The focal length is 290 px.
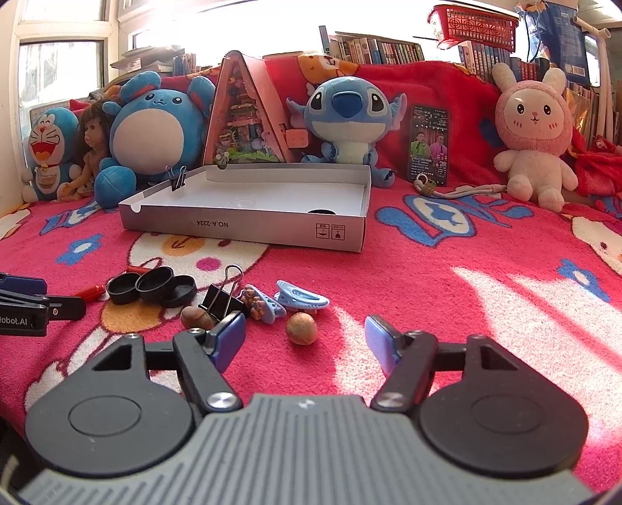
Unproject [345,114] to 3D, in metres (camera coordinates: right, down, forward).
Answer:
(0.060, -0.207, 0.417)

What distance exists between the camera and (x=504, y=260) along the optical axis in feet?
0.80

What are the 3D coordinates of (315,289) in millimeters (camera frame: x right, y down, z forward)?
(6, 33, 222)

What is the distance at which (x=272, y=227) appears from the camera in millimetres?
272

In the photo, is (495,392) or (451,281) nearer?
(495,392)

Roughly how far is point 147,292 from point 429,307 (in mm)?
206

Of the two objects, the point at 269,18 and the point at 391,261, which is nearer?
the point at 391,261

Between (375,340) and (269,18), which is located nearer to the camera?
(375,340)

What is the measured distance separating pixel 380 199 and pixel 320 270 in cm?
19.8

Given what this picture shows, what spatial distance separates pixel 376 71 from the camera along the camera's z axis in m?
0.50

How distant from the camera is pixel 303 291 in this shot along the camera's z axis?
204 mm

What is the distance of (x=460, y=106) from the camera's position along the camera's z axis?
1.537ft

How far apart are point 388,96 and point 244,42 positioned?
48.5 cm

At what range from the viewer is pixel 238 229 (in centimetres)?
28.2

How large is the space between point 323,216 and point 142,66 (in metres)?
0.73

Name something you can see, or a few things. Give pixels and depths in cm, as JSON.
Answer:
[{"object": "nut", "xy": [301, 328], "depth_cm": 16.6}]

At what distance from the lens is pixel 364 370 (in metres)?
0.15

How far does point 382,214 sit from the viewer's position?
350 millimetres
